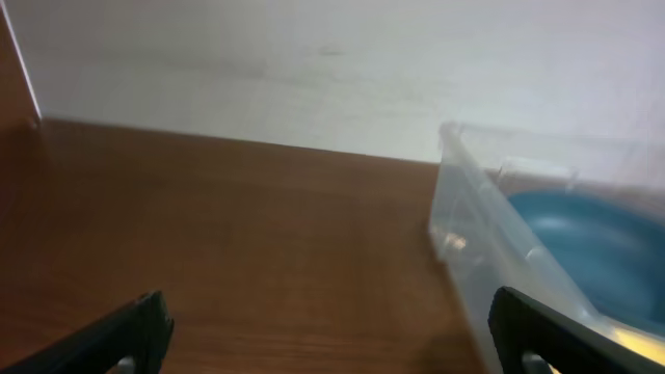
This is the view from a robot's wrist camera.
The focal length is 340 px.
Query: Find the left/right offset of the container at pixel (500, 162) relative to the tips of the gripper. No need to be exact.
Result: 202 mm to the right
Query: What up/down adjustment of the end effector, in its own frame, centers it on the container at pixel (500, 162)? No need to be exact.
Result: 80 mm down
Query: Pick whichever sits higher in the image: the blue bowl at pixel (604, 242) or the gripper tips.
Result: the blue bowl at pixel (604, 242)
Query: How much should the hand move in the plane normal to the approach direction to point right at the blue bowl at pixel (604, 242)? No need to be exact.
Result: 312 mm to the right, 154 mm down
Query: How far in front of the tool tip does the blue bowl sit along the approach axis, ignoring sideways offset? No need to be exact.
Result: about 249 mm
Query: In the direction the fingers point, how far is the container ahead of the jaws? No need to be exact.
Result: about 311 mm
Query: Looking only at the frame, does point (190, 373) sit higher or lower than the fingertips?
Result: lower
